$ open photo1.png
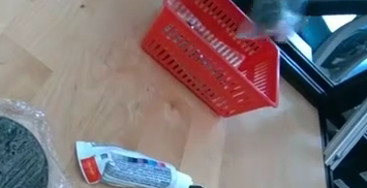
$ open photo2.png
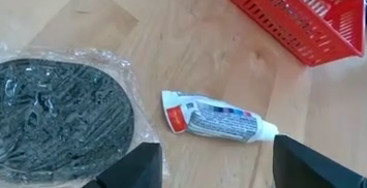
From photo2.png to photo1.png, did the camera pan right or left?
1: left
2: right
2
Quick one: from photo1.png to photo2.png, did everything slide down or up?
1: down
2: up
2
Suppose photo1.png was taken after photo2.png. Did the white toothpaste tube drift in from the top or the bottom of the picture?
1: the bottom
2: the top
2
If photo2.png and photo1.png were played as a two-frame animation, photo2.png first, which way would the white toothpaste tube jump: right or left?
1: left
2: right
1
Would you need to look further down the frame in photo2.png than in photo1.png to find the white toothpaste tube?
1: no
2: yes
1
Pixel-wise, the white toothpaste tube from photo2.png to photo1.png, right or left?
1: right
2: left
2
